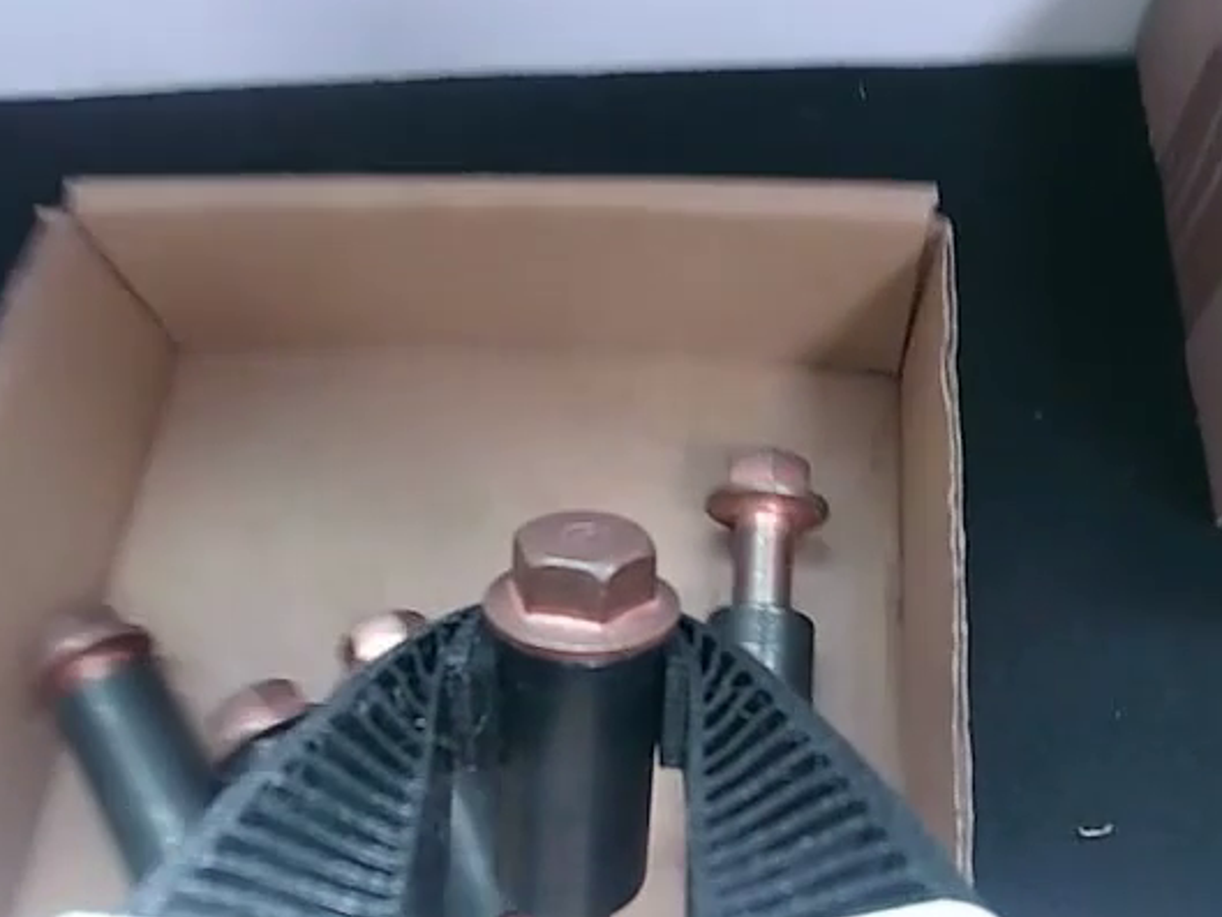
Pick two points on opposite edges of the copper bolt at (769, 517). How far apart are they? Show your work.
Physical span ≈ 2.6 cm
Endpoints: (752, 454), (789, 585)
Apparent span = sqrt((789 - 752)^2 + (585 - 454)^2) = 136 px
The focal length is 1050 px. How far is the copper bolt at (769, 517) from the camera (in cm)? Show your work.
Distance = focal length * physical span / apparent span = 1050 * 2.6 / 136 = 20.1 cm
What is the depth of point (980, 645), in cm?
18.9
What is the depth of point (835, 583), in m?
0.202
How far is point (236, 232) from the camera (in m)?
0.215
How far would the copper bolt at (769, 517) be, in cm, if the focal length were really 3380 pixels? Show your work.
Distance = focal length * physical span / apparent span = 3380 * 2.6 / 136 = 64.6 cm
